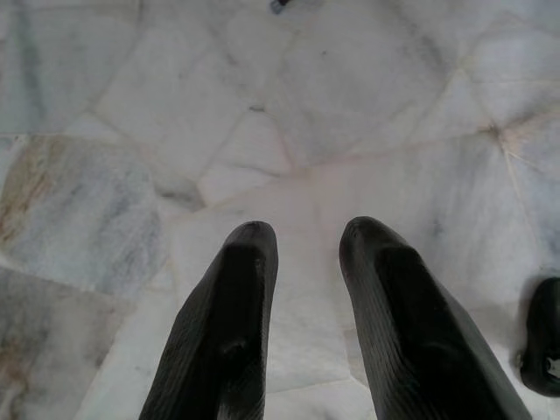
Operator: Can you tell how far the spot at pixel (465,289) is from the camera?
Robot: The spot at pixel (465,289) appears at a camera distance of 64.3 centimeters.
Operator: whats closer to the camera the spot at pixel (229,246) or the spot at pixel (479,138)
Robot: Checking the spot at pixel (229,246) against the spot at pixel (479,138), the one with less depth is the spot at pixel (229,246).
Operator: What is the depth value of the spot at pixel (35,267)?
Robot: The distance between the lens and the spot at pixel (35,267) is 78.7 centimeters.
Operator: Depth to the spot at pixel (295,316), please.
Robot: The camera is separated from the spot at pixel (295,316) by 68.4 centimeters.
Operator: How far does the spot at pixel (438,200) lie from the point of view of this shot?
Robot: The range from the camera to the spot at pixel (438,200) is 66.9 centimeters.
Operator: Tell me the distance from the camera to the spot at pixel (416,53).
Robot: Along the camera's viewing axis, the spot at pixel (416,53) is 71.1 centimeters out.
